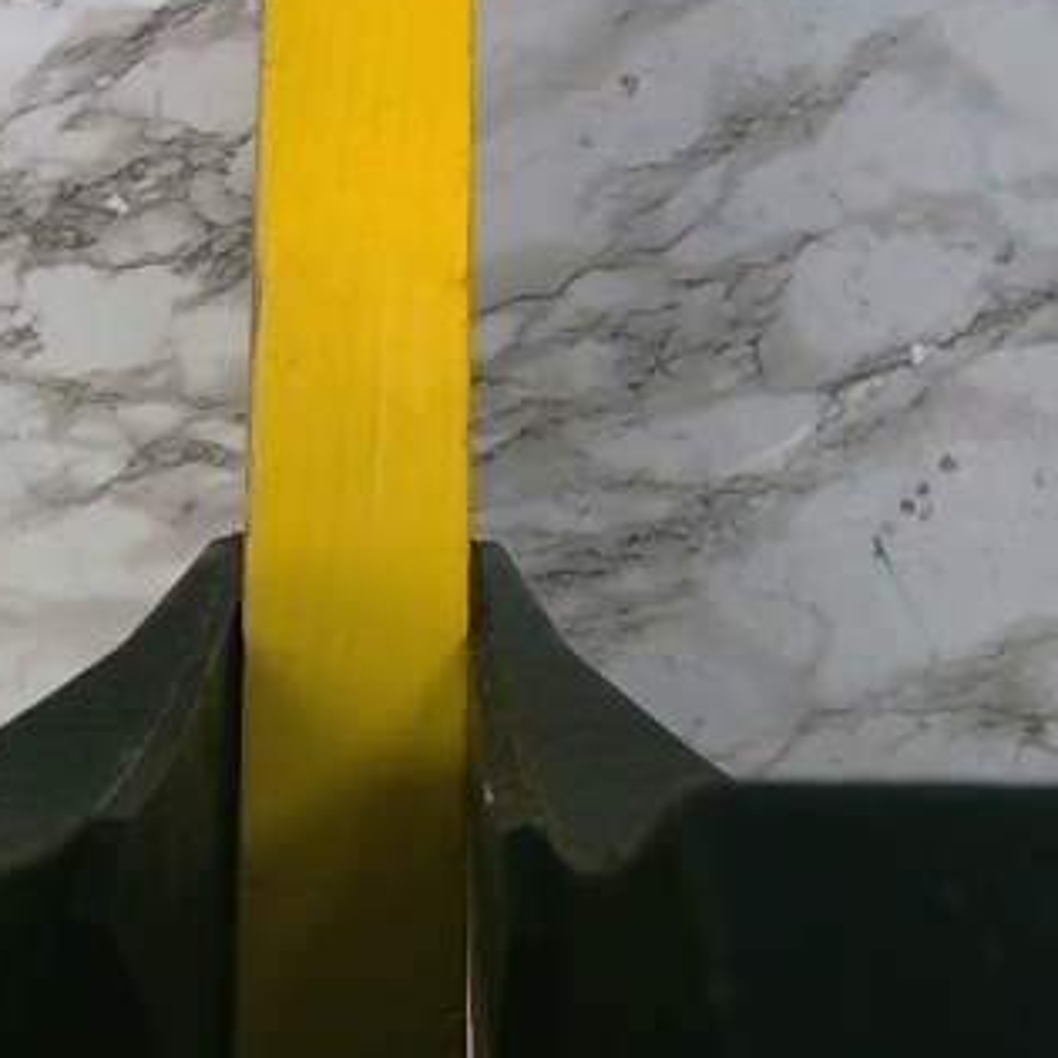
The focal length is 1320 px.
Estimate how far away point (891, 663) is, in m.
0.42
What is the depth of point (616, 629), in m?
0.43
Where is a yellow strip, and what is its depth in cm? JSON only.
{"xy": [350, 1009], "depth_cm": 11.3}
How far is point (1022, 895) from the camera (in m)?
0.03
